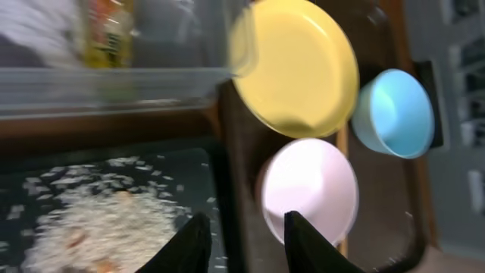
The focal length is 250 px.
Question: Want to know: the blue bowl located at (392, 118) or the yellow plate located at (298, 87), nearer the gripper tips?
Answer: The yellow plate

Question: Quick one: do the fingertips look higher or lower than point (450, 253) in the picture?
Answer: Higher

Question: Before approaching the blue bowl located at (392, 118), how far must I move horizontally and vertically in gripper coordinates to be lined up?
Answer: Right 0.228 m, down 0.068 m

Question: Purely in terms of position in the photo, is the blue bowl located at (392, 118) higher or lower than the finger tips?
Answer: Higher

